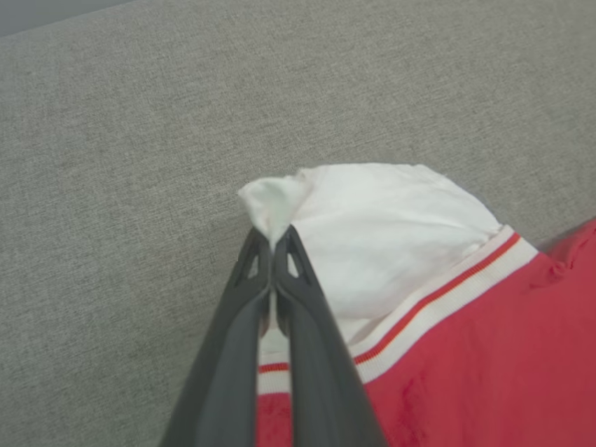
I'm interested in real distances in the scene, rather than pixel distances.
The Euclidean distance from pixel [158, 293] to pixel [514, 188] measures 196 mm.
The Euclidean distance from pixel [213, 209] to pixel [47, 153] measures 90 mm.
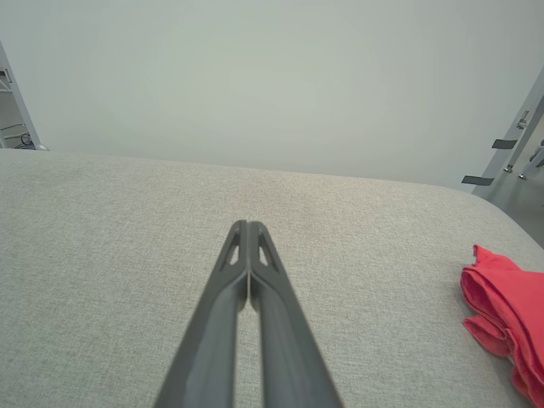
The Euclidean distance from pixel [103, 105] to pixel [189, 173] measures 409 mm.
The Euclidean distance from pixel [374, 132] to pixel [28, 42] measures 835 mm.
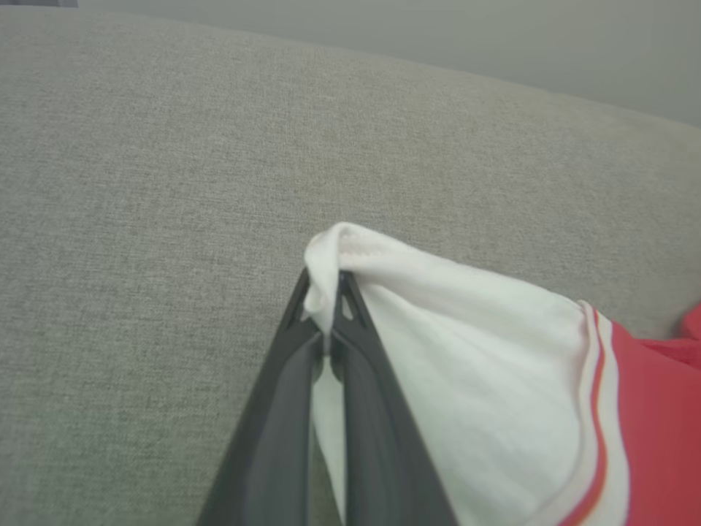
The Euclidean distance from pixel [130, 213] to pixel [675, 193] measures 375 mm.
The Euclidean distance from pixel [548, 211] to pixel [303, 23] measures 465 mm.
